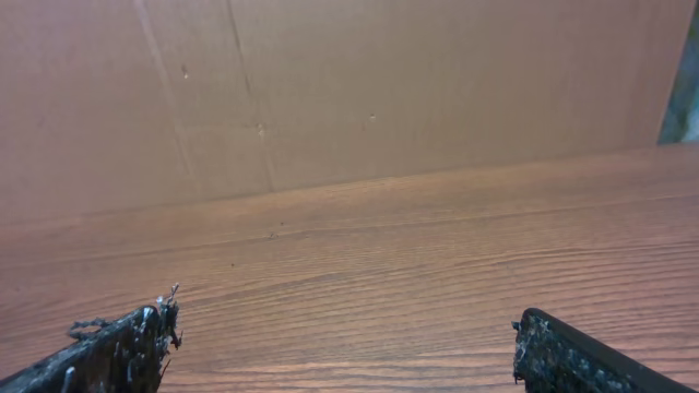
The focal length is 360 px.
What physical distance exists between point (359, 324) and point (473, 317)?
104 millimetres

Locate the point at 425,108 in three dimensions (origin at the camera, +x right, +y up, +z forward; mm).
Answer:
(128, 141, 580)

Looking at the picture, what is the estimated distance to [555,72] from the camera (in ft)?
1.799

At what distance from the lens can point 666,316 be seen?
292 mm

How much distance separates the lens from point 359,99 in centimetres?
57.9

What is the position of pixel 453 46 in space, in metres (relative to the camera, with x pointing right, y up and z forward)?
(0.163, 0.227, 0.539)

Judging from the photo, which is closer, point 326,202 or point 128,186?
point 326,202

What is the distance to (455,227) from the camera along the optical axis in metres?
0.457

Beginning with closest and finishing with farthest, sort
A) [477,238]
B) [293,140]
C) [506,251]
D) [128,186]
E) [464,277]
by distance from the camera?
[464,277], [506,251], [477,238], [293,140], [128,186]

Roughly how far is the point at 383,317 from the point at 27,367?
356 mm

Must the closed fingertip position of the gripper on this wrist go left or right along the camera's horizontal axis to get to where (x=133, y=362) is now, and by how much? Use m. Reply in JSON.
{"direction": "left", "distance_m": 0.048}

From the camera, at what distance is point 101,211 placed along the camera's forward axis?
68.2cm

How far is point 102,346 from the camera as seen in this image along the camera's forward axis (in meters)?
0.069

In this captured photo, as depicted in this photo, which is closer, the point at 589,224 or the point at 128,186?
the point at 589,224

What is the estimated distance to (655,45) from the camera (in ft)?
1.729

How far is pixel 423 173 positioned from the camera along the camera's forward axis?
0.626 meters

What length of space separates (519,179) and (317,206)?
31.9cm

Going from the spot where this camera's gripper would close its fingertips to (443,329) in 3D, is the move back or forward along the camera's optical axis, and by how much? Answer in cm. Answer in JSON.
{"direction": "forward", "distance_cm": 21.9}

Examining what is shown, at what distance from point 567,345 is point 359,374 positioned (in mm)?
242

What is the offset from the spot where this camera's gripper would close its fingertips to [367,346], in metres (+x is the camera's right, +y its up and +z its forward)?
(0.018, -0.098, 0.215)

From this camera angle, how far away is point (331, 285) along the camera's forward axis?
0.391m

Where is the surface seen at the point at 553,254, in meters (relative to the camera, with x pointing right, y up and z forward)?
(0.223, -0.065, 0.381)

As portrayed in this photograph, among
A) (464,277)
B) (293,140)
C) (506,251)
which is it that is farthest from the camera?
(293,140)

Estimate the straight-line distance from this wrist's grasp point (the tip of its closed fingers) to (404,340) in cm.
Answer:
24.1

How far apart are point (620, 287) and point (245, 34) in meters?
0.572

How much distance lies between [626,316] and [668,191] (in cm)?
26.4
